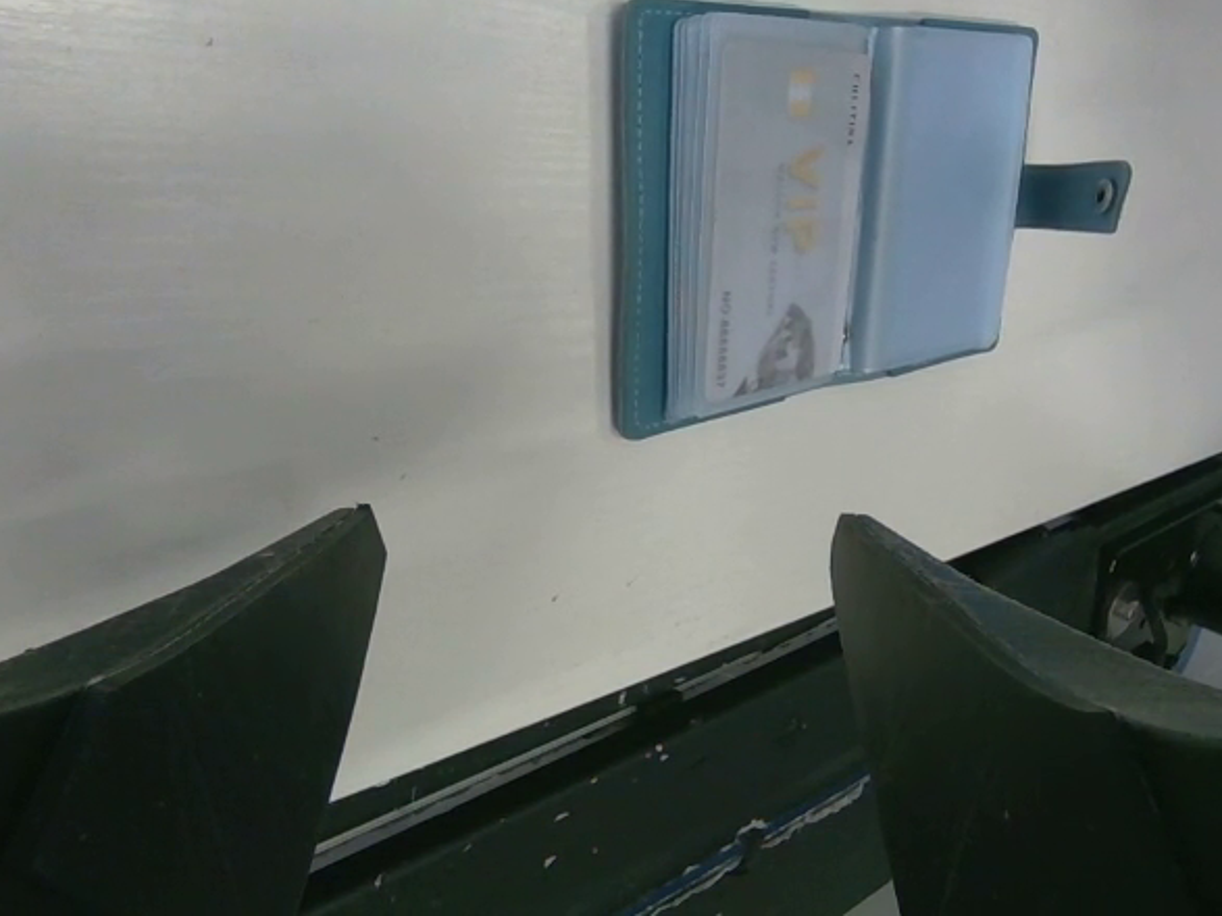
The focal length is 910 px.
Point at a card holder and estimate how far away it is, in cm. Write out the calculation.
Location: (952, 188)
Edge pixels: (870, 375), (873, 17)
Size in pixels = √((873 − 870)² + (375 − 17)²) = 358 px
Real size ≈ 9.9 cm
Distance = focal length × real size / size in pixels = 910 × 9.9 / 358 = 25.2 cm
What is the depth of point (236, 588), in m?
0.104
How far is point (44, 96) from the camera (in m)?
0.144
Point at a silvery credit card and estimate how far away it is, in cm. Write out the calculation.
Location: (787, 175)
Edge pixels: (763, 397), (795, 40)
Size in pixels = √((795 − 763)² + (397 − 40)²) = 358 px
Real size ≈ 8.9 cm
Distance = focal length × real size / size in pixels = 910 × 8.9 / 358 = 22.6 cm
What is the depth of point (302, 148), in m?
0.170
